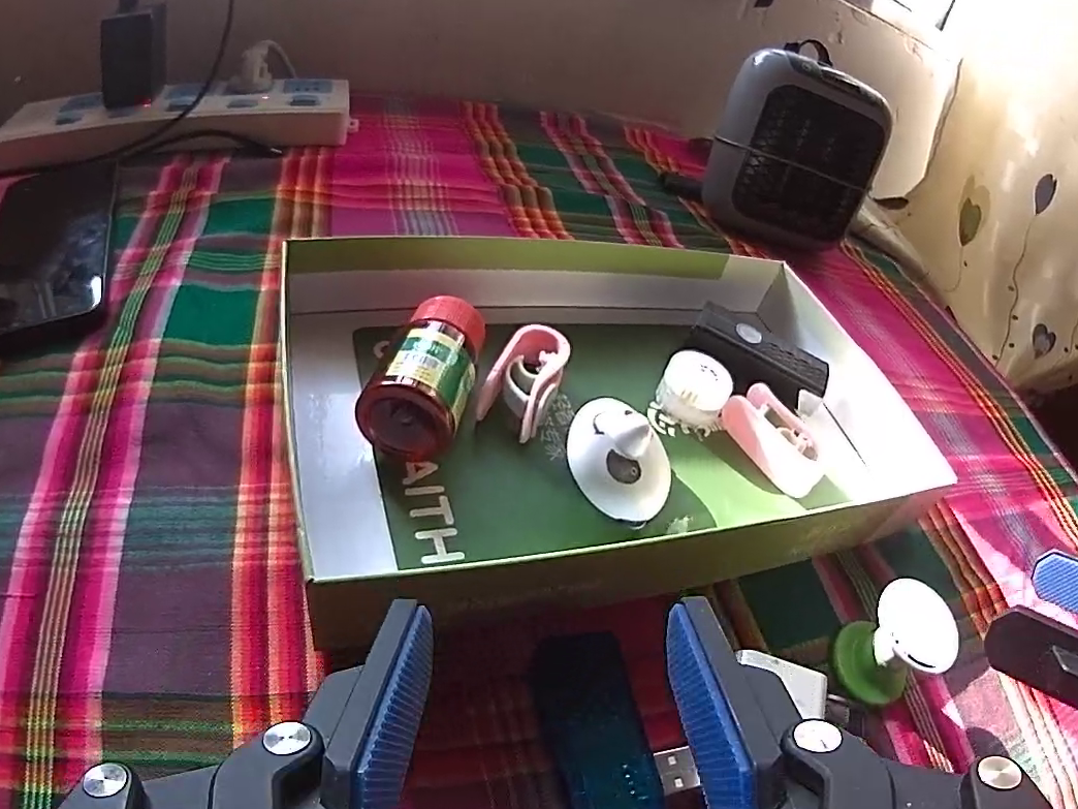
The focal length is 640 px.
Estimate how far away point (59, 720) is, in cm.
11.7
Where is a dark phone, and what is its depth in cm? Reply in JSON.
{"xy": [39, 286], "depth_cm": 20.0}
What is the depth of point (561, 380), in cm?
24.5
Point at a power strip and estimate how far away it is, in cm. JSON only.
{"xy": [297, 109], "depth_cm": 33.1}
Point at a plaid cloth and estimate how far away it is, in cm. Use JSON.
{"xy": [108, 472], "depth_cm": 17.0}
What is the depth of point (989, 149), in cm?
47.1
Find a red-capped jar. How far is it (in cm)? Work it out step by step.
Position in the image: (412, 403)
Edge pixels: (384, 360), (469, 393)
Size in the image = √((469 − 384)² + (393 − 360)²) = 91 px
Physical size ≈ 2.8 cm
Distance = focal length × physical size / size in the image = 640 × 2.8 / 91 = 19.7 cm
